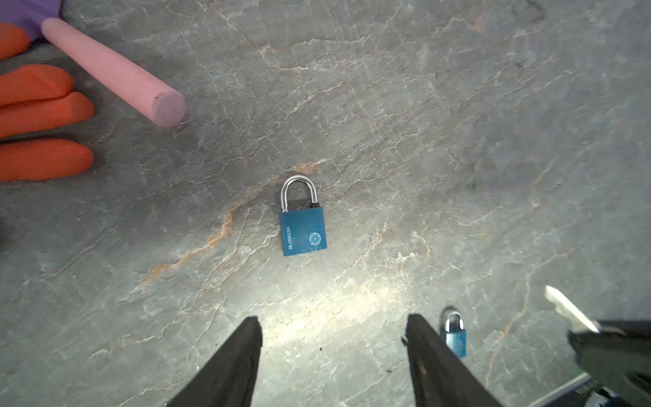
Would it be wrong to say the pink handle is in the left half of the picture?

no

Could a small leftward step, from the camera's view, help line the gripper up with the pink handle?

yes

